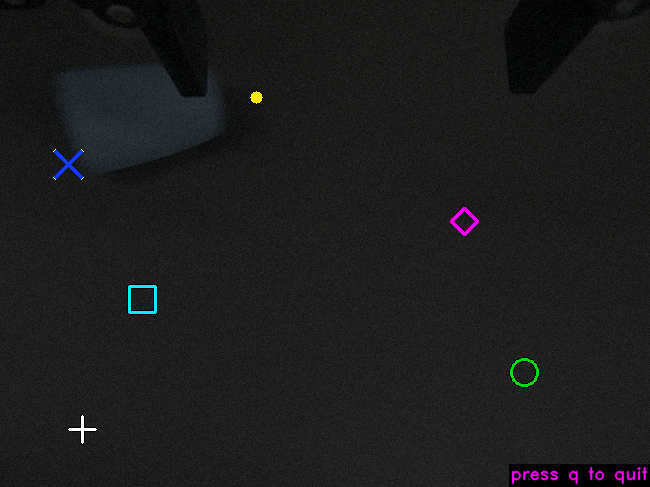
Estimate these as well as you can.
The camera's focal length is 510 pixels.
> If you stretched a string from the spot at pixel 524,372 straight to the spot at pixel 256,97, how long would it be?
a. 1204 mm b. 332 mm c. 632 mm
b.
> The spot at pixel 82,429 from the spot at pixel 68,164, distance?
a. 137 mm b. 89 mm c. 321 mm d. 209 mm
d.
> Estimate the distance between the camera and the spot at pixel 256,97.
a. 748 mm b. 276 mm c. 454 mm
c.
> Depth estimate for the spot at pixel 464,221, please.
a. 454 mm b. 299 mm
a.
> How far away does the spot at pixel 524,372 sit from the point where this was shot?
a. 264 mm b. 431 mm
b.
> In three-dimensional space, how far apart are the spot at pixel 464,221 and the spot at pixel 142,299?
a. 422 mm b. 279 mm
b.
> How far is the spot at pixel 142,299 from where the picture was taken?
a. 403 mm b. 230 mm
a.
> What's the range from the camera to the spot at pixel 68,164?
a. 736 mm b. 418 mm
b.
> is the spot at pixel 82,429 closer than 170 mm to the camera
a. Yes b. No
b.
